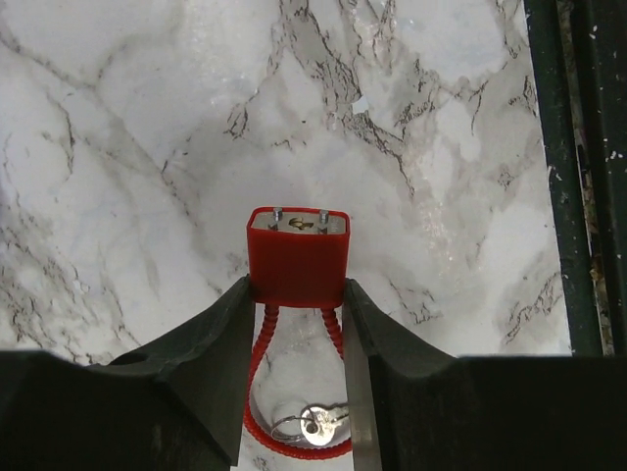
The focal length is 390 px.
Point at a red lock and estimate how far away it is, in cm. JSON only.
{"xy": [297, 244], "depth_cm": 12.1}
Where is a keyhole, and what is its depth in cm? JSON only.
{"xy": [297, 223], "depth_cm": 12.6}
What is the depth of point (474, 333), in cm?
18.8
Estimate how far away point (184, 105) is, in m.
0.155
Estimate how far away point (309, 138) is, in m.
0.161
